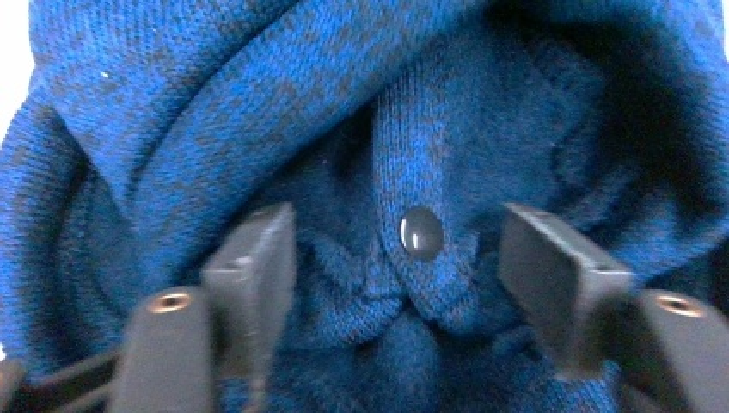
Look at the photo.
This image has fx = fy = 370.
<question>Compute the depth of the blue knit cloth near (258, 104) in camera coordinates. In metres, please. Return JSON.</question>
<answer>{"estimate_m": 0.086}</answer>
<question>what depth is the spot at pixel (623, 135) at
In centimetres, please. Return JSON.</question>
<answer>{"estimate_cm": 11.7}</answer>
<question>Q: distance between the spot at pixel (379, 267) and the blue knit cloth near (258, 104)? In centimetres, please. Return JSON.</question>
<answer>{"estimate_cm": 5.0}</answer>
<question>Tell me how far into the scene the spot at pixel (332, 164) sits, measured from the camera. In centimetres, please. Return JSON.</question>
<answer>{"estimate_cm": 10.0}</answer>
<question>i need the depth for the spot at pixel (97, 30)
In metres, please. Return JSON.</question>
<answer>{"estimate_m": 0.087}</answer>
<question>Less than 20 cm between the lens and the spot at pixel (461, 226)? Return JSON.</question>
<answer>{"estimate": true}</answer>
